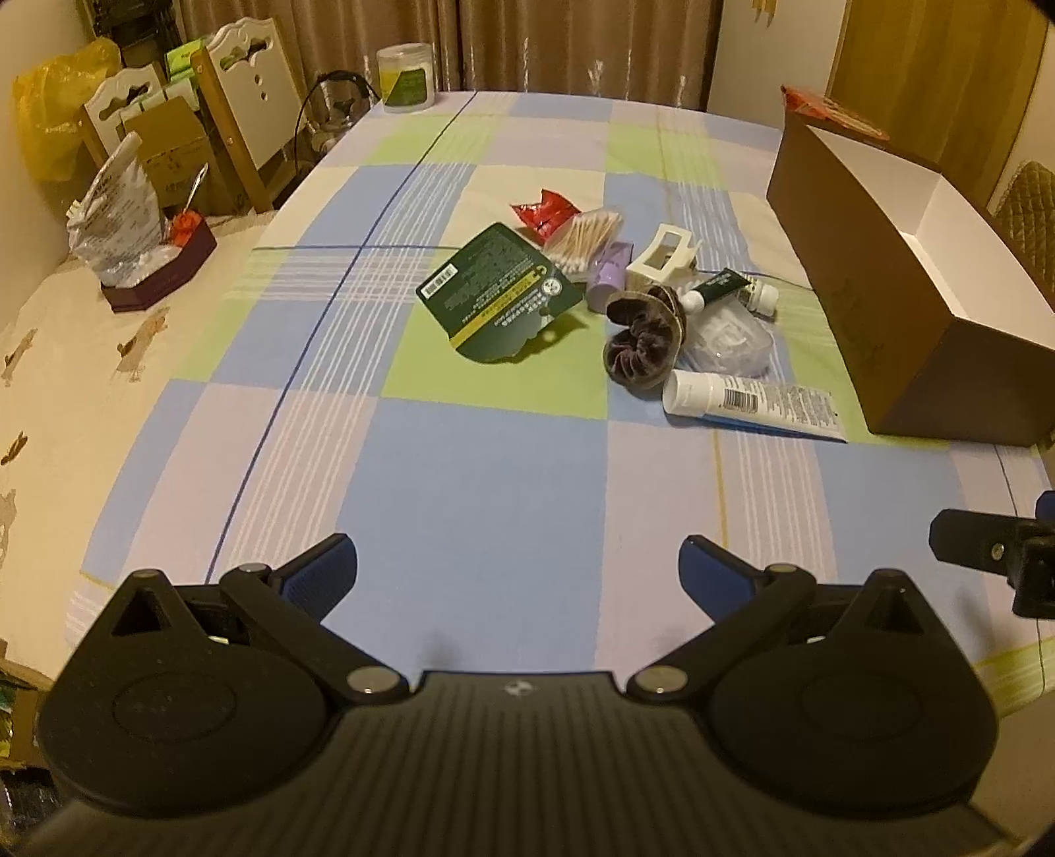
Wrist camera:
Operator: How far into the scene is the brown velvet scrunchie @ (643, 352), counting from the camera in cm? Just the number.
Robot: 28.8
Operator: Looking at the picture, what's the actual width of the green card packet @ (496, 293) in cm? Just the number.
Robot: 8.8
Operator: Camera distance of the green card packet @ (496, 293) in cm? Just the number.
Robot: 33.9
